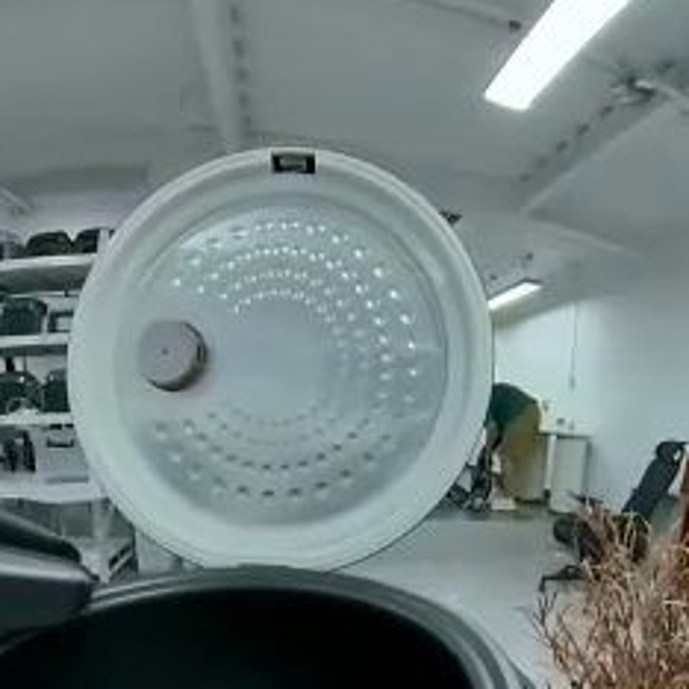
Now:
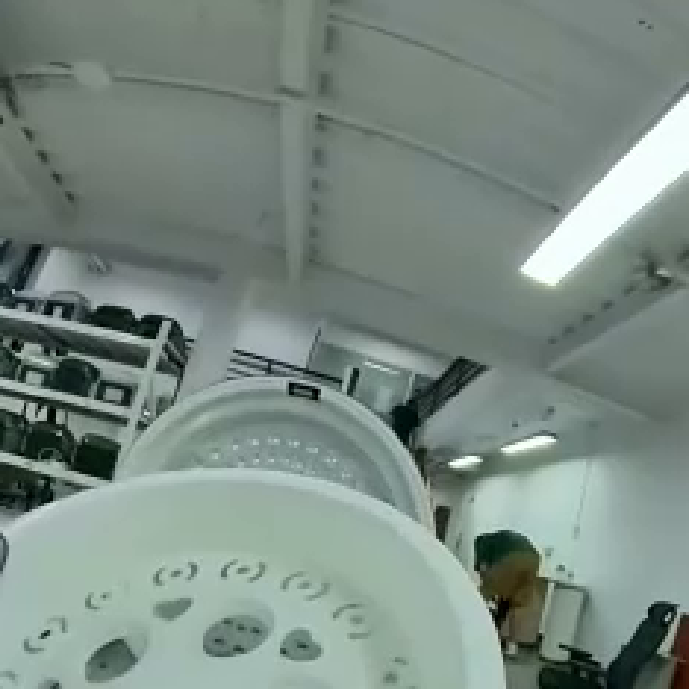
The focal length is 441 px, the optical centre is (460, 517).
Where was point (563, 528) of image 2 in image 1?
[558, 379]
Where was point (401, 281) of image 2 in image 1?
[350, 134]
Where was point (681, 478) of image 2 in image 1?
[677, 314]
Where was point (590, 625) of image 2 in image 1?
[597, 473]
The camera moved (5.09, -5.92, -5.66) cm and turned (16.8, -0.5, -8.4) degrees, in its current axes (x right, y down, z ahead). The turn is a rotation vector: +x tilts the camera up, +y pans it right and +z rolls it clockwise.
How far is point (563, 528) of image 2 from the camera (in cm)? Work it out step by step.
Match in image 1: (558, 379)
Lens distortion: small
Without the rotation = (558, 379) rotated by (-16.8, 0.5, 8.4) degrees = (567, 527)
Shift in x = 567 - 563 = 4 px, too small to triangulate
Depth by eye: about 460.0 cm
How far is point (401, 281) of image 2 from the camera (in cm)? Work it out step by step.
Match in image 1: (350, 134)
Lens distortion: too large to triangulate
Depth by eye: about 287.6 cm
